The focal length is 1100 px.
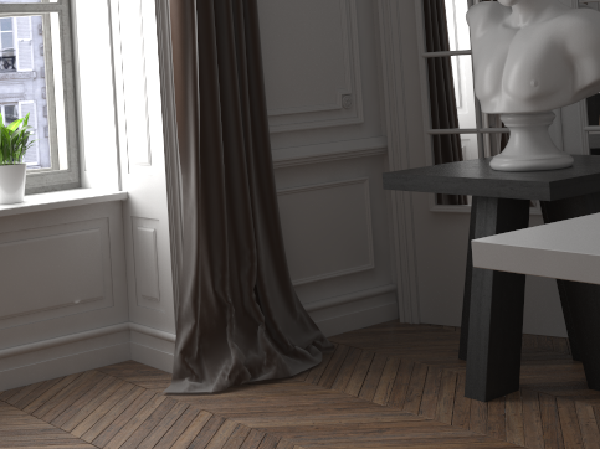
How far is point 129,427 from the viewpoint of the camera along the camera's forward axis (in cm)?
379

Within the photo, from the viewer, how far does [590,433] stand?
350 cm

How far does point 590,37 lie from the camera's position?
368cm

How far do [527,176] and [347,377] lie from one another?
42.3 inches

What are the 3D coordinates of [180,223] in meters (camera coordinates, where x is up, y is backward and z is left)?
(0.00, -4.32, 0.46)

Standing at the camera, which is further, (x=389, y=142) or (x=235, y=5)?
(x=389, y=142)

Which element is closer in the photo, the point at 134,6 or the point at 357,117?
the point at 134,6

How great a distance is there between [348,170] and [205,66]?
97cm

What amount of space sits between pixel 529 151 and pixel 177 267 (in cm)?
142

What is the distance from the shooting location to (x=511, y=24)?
3.93 metres

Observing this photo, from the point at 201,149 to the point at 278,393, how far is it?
0.95 metres

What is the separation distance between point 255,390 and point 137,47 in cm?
139

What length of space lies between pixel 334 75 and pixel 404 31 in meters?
0.36

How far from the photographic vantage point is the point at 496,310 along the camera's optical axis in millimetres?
3853

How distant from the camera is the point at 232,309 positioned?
4278 millimetres

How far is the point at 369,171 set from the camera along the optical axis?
4965 mm

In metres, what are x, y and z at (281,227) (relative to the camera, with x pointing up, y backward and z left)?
(-0.01, -4.48, 0.08)

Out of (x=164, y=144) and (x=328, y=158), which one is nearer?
(x=164, y=144)

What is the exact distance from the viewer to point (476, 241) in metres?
2.49

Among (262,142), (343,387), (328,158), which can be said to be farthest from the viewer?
(328,158)

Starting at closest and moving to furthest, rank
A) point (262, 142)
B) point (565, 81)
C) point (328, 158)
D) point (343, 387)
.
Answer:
point (565, 81) → point (343, 387) → point (262, 142) → point (328, 158)

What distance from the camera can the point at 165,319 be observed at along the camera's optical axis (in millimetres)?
4414

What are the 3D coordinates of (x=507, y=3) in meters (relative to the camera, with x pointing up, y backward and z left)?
(0.76, -3.77, -0.72)
